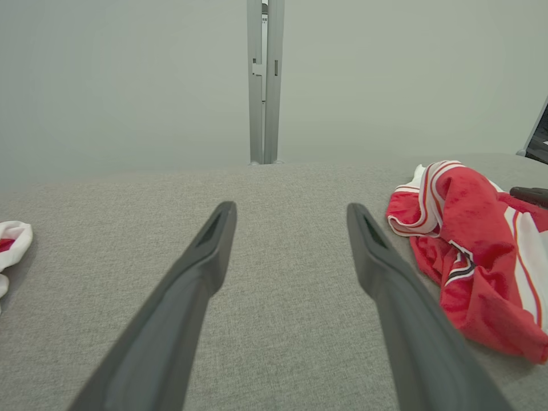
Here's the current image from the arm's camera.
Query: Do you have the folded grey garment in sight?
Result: no
